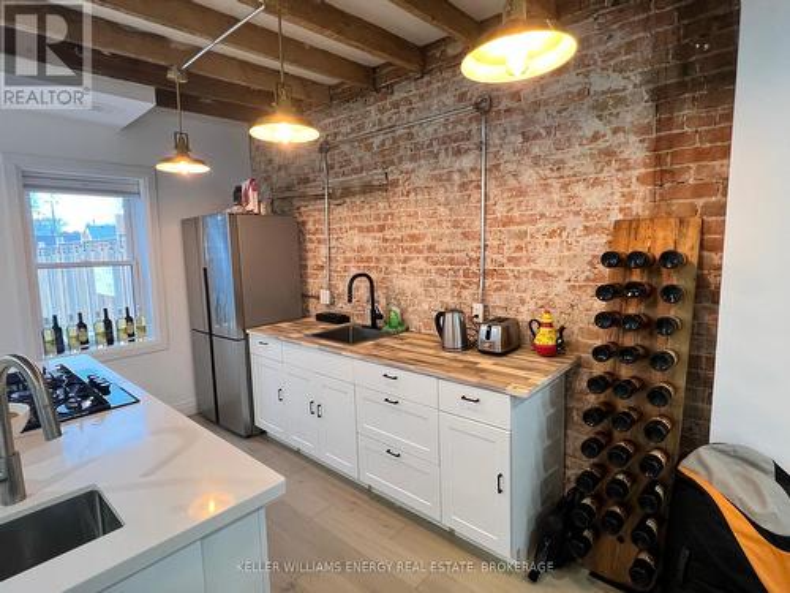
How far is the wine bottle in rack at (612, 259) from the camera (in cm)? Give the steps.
Edges: (599, 259), (625, 259)
Physical size ≈ 11.0 cm
Apparent size = 625 - 599 = 26 px
Focal length ≈ 420 px
Depth = focal length × physical size / apparent size = 420 × 11.0 / 26 = 177.7 cm
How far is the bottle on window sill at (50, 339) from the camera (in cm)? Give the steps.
Edges: (46, 319), (50, 356)
Physical size ≈ 26.9 cm
Apparent size = √((50 - 46)² + (356 - 319)²) = 37 px
Depth = focal length × physical size / apparent size = 420 × 26.9 / 37 = 305.4 cm
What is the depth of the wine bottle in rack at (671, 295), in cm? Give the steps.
Edges: (659, 294), (684, 294)
Physical size ≈ 10.1 cm
Apparent size = 684 - 659 = 25 px
Depth = focal length × physical size / apparent size = 420 × 10.1 / 25 = 169.7 cm
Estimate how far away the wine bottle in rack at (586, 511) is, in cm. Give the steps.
Edges: (584, 497), (584, 529)
Physical size ≈ 14.1 cm
Apparent size = 529 - 497 = 32 px
Depth = focal length × physical size / apparent size = 420 × 14.1 / 32 = 185.1 cm
